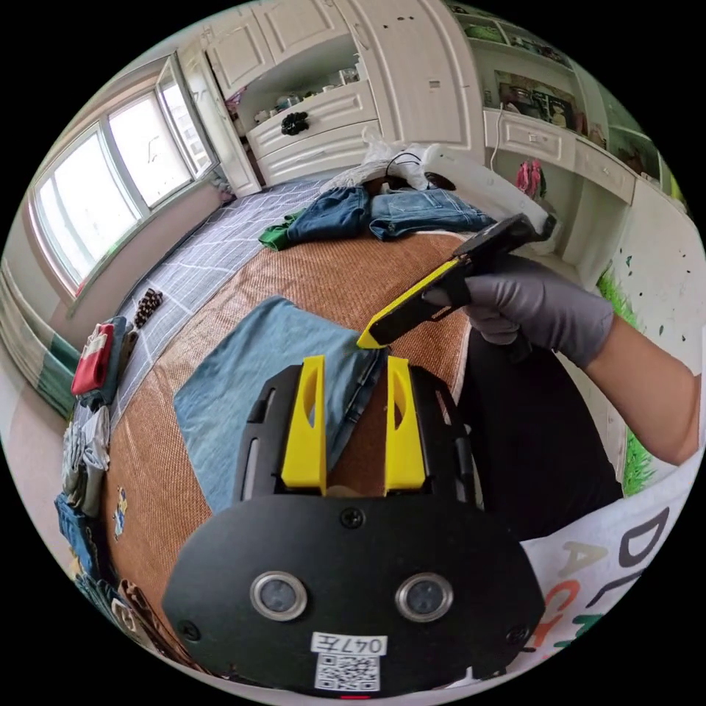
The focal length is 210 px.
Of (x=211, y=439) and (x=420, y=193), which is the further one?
(x=420, y=193)

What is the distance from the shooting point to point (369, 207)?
854mm

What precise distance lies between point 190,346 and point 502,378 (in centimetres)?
101.0

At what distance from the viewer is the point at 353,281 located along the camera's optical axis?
0.638 m

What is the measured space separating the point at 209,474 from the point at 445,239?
101.3 centimetres

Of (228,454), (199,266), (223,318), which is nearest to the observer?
(228,454)

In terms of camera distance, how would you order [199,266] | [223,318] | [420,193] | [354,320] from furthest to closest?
1. [199,266]
2. [420,193]
3. [223,318]
4. [354,320]

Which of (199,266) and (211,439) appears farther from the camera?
(199,266)

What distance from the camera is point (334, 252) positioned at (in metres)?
0.770

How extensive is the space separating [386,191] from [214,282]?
1.140 metres

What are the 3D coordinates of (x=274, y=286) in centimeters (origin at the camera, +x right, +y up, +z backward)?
(-31.0, 28.1, -74.1)

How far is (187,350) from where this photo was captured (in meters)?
0.665

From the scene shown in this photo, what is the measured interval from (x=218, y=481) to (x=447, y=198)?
4.740ft

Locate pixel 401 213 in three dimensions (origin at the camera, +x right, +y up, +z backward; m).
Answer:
(0.215, 0.669, -0.804)

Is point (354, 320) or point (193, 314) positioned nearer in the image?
point (354, 320)

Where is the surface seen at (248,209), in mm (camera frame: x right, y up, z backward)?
(-1221, 1717, -1821)

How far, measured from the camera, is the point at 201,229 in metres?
2.136

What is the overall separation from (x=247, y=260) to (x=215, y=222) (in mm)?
2141

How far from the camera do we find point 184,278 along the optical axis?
120.0 centimetres

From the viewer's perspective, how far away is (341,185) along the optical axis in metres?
1.026

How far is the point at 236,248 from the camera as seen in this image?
1.148 metres

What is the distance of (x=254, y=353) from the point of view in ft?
1.710

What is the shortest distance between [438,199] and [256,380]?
117.5cm
